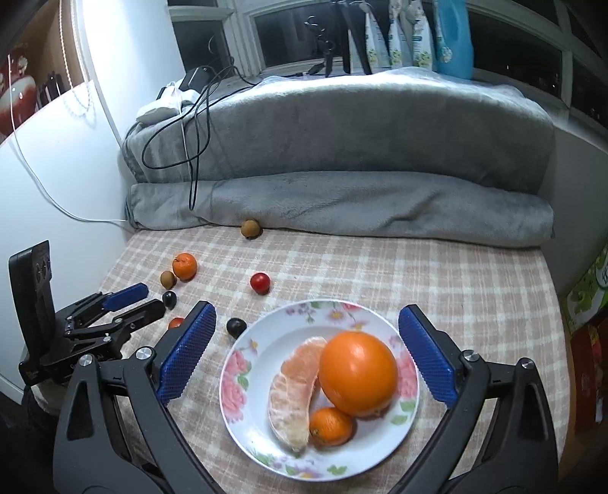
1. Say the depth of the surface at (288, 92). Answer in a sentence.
The surface at (288, 92) appears at a camera distance of 266 millimetres.
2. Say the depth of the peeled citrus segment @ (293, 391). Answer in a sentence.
The peeled citrus segment @ (293, 391) appears at a camera distance of 173 millimetres.
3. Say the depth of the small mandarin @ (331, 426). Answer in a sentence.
The small mandarin @ (331, 426) appears at a camera distance of 138 millimetres.
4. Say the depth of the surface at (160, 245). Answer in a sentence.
The surface at (160, 245) appears at a camera distance of 402 millimetres.
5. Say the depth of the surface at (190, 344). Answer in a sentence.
The surface at (190, 344) appears at a camera distance of 78 millimetres.
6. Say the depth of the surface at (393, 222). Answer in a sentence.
The surface at (393, 222) appears at a camera distance of 304 millimetres.
